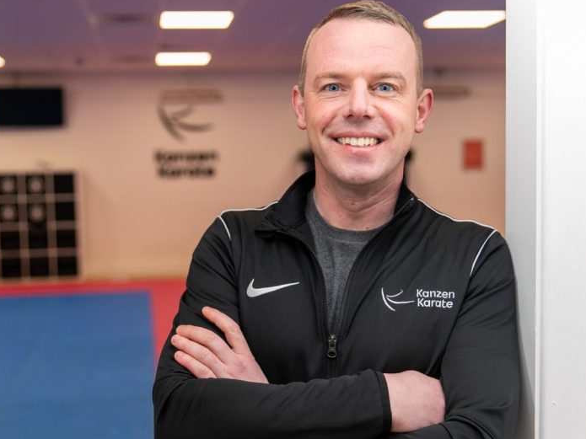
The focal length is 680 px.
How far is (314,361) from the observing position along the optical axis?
4.86ft

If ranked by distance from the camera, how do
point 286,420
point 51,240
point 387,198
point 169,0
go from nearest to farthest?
point 286,420, point 387,198, point 169,0, point 51,240

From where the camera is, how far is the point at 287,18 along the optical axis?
692 cm

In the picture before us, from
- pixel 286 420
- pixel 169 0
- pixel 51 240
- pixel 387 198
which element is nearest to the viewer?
pixel 286 420

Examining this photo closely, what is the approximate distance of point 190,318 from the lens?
5.06ft

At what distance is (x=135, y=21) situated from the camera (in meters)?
6.83

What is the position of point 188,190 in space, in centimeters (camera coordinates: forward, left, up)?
(1077, 166, 45)

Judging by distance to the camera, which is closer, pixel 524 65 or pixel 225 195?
pixel 524 65

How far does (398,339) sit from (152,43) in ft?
23.6

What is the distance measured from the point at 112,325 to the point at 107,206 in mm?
3928

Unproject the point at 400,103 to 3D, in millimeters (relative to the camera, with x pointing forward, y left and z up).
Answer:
(1480, -229, 249)

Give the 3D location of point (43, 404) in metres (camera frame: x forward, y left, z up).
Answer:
(4.69, 1.75, -1.30)

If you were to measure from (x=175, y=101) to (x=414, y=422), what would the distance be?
31.9ft

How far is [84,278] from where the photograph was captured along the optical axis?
10375 mm

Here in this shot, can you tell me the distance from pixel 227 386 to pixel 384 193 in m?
0.57

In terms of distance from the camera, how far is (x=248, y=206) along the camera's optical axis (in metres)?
11.1

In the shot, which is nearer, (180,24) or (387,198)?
(387,198)

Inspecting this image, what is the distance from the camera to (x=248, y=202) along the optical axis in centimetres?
1089

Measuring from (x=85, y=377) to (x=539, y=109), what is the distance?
471 cm

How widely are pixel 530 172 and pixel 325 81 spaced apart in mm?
461

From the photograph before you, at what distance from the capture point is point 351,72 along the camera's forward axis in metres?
1.46

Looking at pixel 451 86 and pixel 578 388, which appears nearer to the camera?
pixel 578 388

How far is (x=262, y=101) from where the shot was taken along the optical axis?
35.8 feet
